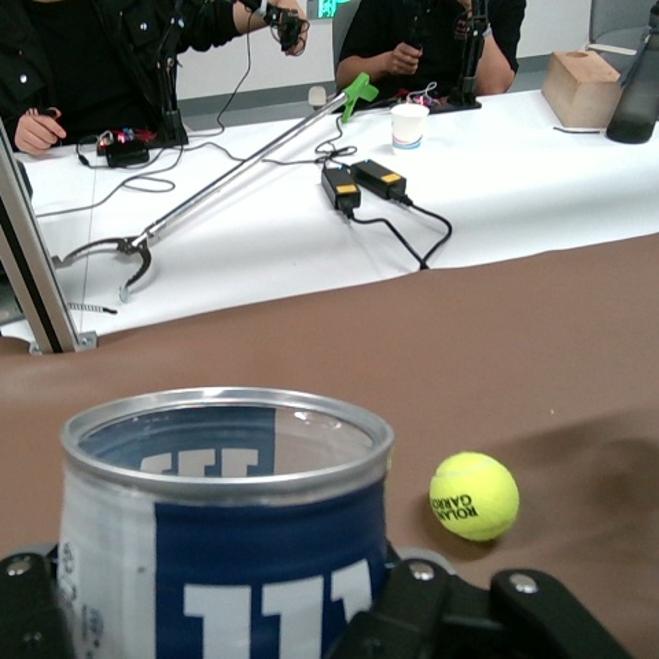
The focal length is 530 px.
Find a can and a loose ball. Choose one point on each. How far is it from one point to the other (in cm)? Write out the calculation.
Can: at (224, 536), depth ≈ 8.6 cm
Loose ball: at (474, 494), depth ≈ 40.7 cm
Offset across the image ≈ 18.8 cm
Depth offset = 40.7 - 8.6 = 32.1 cm
Straight-line distance = √(offset across the image² + depth offset²) = √(18.8² + 32.1²) = 37.2 cm
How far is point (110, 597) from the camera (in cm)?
9.1
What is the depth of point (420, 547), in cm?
43.9
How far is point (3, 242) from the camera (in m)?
0.527
